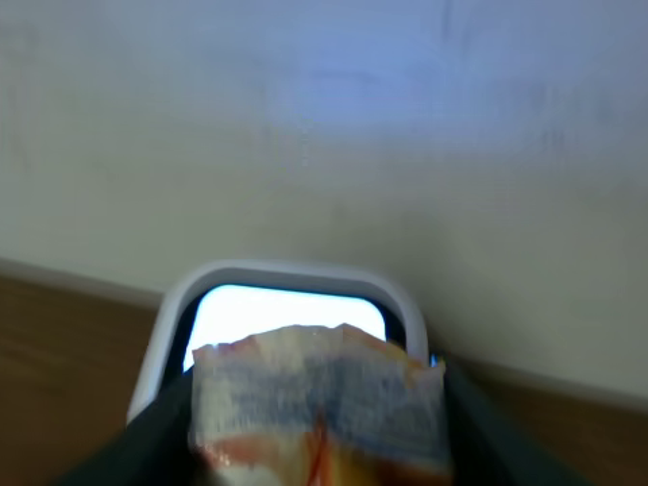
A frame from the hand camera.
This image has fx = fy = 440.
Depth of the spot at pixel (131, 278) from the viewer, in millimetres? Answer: about 250 millimetres
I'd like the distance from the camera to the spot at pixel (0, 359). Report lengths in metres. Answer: about 0.226 metres
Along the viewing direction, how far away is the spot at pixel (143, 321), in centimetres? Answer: about 24.8 centimetres
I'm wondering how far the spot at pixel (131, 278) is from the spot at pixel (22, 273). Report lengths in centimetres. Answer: about 8.5 centimetres
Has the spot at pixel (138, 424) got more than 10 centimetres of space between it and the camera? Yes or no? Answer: no
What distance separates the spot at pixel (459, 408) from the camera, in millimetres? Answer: about 82 millimetres
